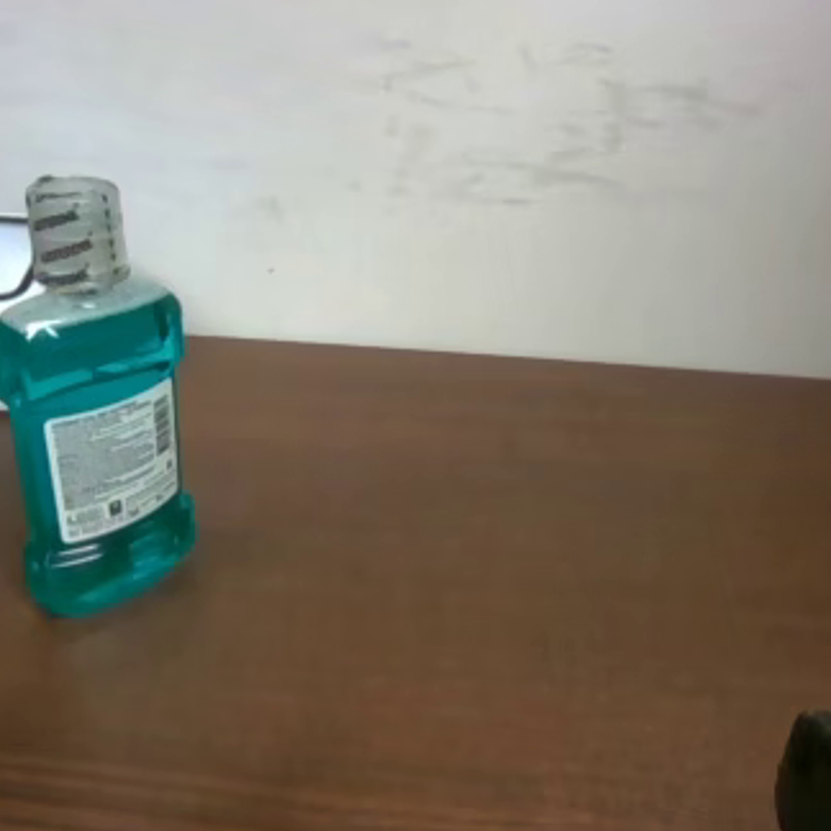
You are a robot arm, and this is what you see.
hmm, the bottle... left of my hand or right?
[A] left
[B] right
[A]
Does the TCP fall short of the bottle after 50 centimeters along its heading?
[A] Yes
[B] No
[B]
